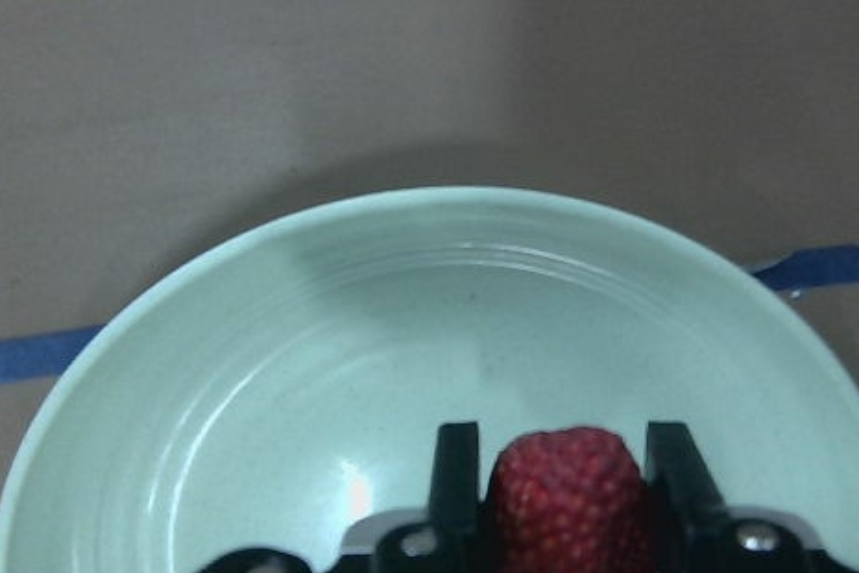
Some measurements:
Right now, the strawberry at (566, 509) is 0.028 meters from the gripper tips.
